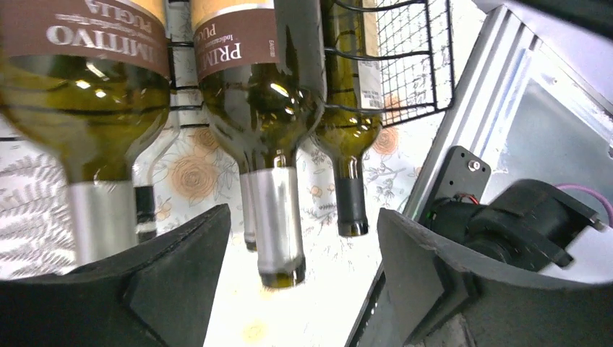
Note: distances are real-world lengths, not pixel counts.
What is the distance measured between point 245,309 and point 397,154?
24.8cm

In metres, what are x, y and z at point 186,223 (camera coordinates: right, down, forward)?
(-0.046, 0.018, 0.117)

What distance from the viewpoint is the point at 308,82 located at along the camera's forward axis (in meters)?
0.170

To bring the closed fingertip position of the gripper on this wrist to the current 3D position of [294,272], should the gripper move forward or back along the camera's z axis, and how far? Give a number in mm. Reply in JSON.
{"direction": "forward", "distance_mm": 29}

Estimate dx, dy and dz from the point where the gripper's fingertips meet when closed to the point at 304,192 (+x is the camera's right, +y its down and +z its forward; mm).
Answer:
(-2, -1, 194)

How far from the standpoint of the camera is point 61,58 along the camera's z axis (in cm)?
12.3

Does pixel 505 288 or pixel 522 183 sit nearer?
pixel 505 288

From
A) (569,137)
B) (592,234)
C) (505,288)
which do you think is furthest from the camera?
(569,137)

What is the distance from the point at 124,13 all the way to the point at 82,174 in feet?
0.247

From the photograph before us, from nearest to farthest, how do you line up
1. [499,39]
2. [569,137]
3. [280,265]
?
[280,265] → [499,39] → [569,137]

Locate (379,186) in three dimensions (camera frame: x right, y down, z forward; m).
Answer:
(0.085, 0.012, 0.373)

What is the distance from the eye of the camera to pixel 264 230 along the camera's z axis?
0.177 m

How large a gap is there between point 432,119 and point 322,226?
0.198 metres

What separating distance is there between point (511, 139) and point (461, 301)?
0.450 m

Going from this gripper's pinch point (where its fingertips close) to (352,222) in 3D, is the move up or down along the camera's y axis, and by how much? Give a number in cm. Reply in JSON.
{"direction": "down", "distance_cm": 2.4}

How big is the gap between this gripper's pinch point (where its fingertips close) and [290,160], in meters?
0.041

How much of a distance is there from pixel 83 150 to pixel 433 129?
0.371m

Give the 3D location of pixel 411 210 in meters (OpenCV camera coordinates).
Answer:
(0.129, 0.042, 0.387)

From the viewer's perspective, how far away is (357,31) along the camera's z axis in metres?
0.271

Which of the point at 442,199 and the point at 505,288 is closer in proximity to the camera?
the point at 505,288

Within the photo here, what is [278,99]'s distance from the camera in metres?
0.161

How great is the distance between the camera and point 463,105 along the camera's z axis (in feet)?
1.349

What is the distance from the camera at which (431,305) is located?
0.090 m

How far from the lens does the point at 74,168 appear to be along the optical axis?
0.142m

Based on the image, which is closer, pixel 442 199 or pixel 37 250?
pixel 37 250

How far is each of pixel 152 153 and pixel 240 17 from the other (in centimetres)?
14.8

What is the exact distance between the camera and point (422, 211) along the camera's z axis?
388mm
